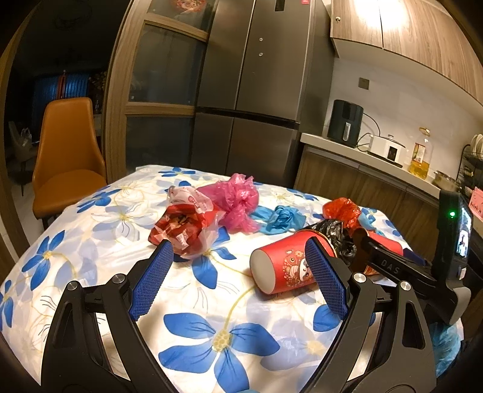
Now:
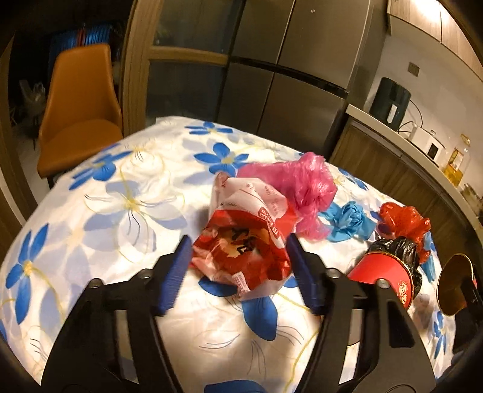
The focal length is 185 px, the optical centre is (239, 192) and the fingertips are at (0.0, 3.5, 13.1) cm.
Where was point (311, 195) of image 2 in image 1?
[237, 200]
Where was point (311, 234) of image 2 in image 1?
[245, 228]
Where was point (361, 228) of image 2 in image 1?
[292, 222]
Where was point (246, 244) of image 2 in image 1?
[185, 221]
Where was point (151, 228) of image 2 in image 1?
[136, 229]
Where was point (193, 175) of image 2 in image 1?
[163, 201]
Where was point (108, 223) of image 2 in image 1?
[109, 227]
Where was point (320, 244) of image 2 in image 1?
[254, 235]
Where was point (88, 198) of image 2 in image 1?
[94, 215]
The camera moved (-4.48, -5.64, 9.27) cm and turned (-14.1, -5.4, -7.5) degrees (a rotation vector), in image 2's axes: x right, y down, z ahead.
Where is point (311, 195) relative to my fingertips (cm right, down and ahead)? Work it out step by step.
Same point in image 1: (237, 200)
Lens distortion: too large to triangulate
Estimated depth ≈ 17.1 cm
Right of the camera ≈ 7.1 cm
Down from the camera ≈ 0.3 cm
From the fingertips = (right, down, depth) − fingertips = (7.1, 0.3, 17.1) − (0.0, 3.5, 13.1) = (7.1, -3.2, 4.0) cm
If I closed now, would that point be between the fingertips? no
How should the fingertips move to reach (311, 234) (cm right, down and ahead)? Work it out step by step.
Same point in image 1: (245, 228)
Lens distortion: too large to triangulate
Estimated depth ≈ 18.4 cm
Right of the camera ≈ 7.8 cm
Down from the camera ≈ 4.5 cm
From the fingertips = (right, down, depth) − fingertips = (7.8, 4.5, 18.4) − (0.0, 3.5, 13.1) = (7.8, 1.0, 5.3) cm
If I closed now, would that point be between the fingertips? no
